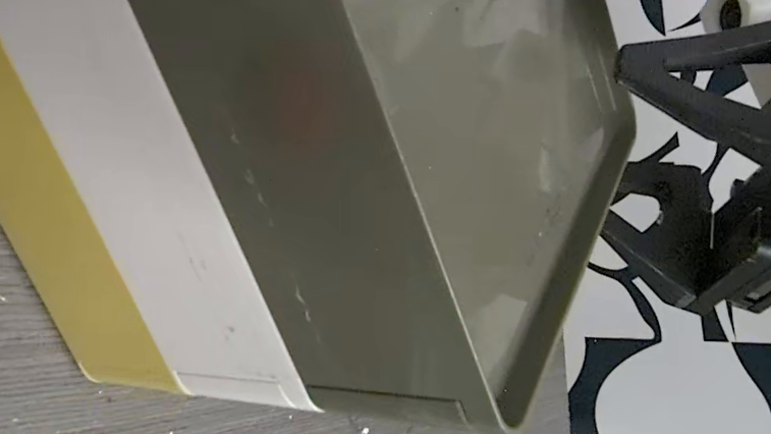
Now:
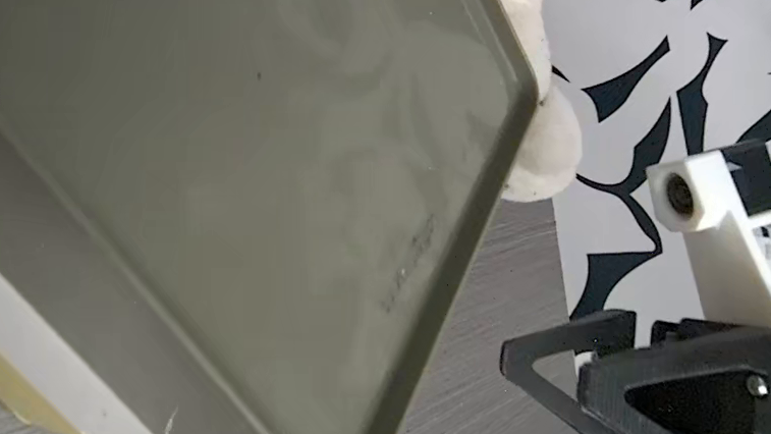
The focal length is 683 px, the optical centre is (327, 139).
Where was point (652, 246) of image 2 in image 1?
[651, 334]
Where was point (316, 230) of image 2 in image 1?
[492, 152]
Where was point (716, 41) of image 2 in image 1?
hidden
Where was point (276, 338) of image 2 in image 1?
[468, 232]
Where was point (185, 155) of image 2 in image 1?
[419, 39]
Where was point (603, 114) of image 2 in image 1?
hidden
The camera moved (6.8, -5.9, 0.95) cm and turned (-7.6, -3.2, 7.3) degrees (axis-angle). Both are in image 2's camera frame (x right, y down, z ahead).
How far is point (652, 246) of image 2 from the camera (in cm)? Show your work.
Same point in image 1: (651, 334)
Lens distortion: small, but non-square pixels can throw off triangulation
Depth by eye ≈ 79.1 cm
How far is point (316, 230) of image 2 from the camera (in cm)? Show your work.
Same point in image 1: (492, 152)
Lens distortion: small
Corrected for the turn = (492, 152) rotated by (7.6, 3.2, -7.3) degrees = (529, 37)
Disparity in x = 529 − 316 = 213 px
Pixels from centre = 529 − 327 = 202 px
Depth = (focal length × move right − pixels from centre × move ahead) / disparity = (683 × 6.8 − 202 × 0.95) / 213 = (4644.4 − 191.9) / 213 = 4452.5 / 213 = 20.9 cm
